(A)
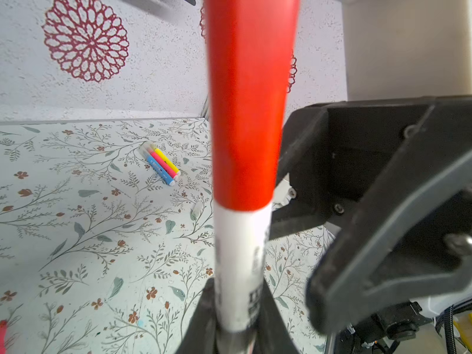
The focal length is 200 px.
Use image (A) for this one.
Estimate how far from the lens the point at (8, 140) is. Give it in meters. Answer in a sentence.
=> It's roughly 0.375 meters from the lens.
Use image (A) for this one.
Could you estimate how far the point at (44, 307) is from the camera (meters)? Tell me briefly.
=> Estimated at 0.245 meters.
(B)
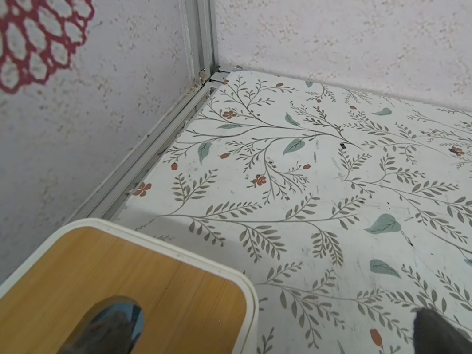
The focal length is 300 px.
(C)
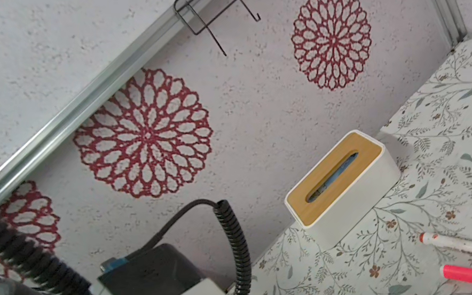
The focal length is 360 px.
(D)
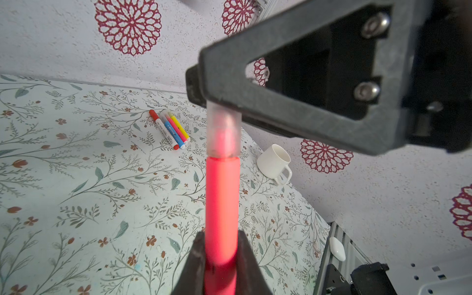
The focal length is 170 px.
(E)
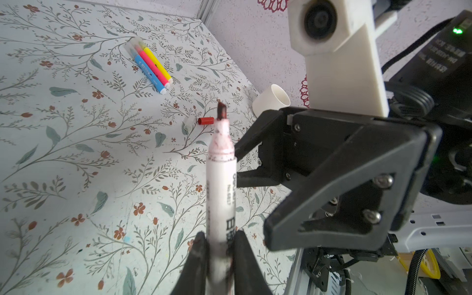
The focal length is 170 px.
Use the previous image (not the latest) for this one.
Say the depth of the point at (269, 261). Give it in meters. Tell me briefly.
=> Around 0.372 meters.
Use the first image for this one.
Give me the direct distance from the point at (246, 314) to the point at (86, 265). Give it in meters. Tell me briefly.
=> 0.334 meters
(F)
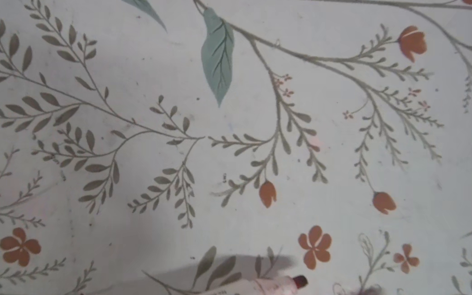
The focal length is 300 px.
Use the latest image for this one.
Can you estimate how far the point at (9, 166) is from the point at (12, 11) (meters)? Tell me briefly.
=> Around 0.061 meters, point to point.
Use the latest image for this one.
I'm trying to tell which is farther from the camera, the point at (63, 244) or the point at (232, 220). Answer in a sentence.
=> The farther one is the point at (232, 220).
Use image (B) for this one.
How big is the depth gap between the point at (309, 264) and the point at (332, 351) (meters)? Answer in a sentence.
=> It's 0.039 meters farther away.
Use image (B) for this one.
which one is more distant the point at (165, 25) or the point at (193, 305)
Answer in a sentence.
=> The point at (165, 25) is deeper.
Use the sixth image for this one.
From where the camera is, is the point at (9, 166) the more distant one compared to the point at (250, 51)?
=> No
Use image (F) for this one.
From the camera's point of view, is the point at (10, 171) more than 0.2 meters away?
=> No
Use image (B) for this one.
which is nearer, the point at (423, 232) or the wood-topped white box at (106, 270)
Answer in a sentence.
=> The nearer one is the wood-topped white box at (106, 270).
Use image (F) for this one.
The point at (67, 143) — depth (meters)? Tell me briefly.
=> Looks like 0.112 meters.
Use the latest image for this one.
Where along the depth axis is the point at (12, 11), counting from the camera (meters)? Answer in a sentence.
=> The camera is 0.109 meters from the point at (12, 11).
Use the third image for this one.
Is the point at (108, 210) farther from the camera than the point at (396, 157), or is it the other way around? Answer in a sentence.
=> The point at (108, 210) is farther.
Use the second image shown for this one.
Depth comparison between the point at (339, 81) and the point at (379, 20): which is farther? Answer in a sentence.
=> The point at (339, 81) is further.
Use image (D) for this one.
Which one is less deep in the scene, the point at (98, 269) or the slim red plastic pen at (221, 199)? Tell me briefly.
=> The slim red plastic pen at (221, 199), I think.
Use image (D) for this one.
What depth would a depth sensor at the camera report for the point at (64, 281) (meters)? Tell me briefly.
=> Around 0.204 meters.
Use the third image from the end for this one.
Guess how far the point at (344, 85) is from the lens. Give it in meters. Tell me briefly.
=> About 0.072 meters.
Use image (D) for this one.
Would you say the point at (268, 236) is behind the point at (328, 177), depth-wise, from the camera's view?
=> No
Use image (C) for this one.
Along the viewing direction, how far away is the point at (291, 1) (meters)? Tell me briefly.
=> 0.663 meters.
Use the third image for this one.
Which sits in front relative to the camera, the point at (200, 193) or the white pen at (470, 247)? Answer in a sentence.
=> It's the white pen at (470, 247).
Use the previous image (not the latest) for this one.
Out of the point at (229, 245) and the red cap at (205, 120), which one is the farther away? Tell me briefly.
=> the red cap at (205, 120)
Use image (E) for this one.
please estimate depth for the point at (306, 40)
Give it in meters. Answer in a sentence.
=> Its depth is about 0.105 meters.
